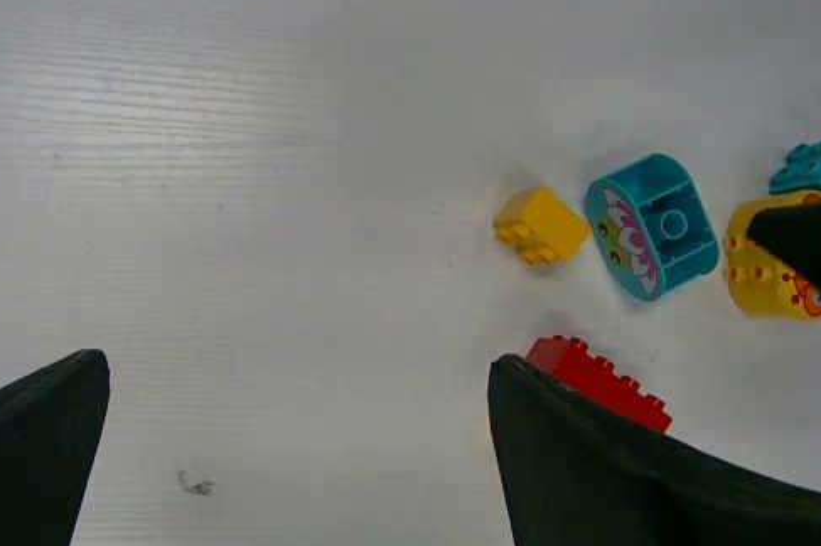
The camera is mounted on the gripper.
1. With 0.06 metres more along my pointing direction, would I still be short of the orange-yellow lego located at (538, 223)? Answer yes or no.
yes
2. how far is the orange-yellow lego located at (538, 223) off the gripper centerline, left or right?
10.4 centimetres right.
